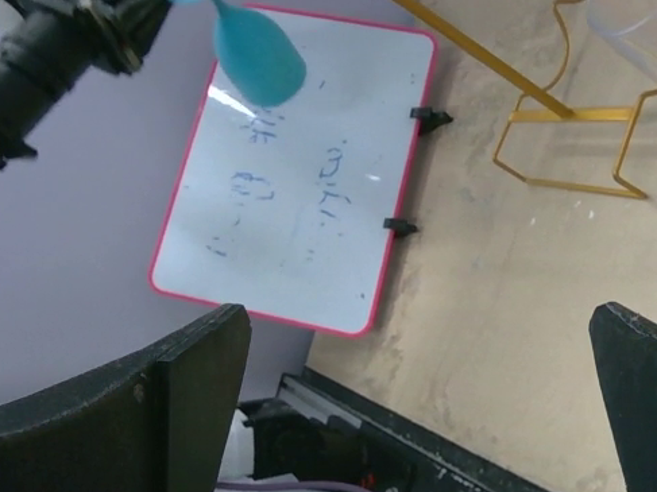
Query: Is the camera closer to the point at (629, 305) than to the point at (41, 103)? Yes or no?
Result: Yes.
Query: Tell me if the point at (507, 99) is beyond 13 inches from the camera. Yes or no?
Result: Yes.
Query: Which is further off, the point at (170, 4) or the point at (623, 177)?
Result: The point at (170, 4).
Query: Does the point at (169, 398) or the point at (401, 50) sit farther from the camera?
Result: The point at (401, 50).
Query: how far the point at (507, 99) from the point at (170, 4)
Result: About 14.1 inches.
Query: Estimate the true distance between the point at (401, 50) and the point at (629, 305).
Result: About 19.5 inches.
